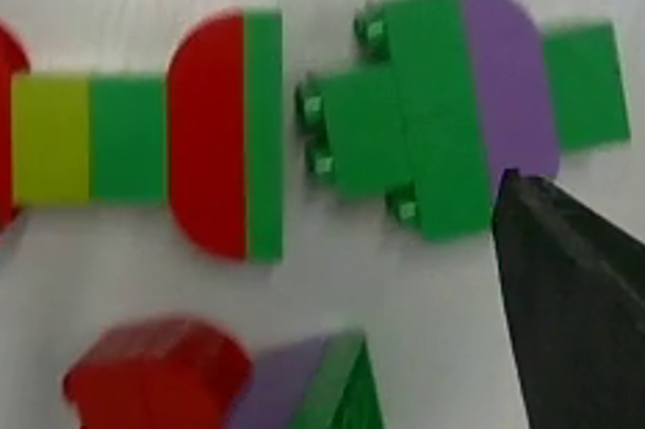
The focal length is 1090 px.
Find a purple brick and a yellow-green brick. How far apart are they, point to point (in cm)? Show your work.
Purple brick: pixel (261, 416), depth: about 25.8 cm
Yellow-green brick: pixel (51, 106), depth: about 26.7 cm
Offset across the image: about 9.0 cm
Depth offset = 26.7 - 25.8 = 0.9 cm
Straight-line distance = sqrt(offset across the image^2 + depth offset^2) = sqrt(9.0^2 + 0.9^2) = 9.0 cm
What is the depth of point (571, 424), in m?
0.114
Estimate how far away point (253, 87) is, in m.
0.269
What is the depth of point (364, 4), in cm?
30.0
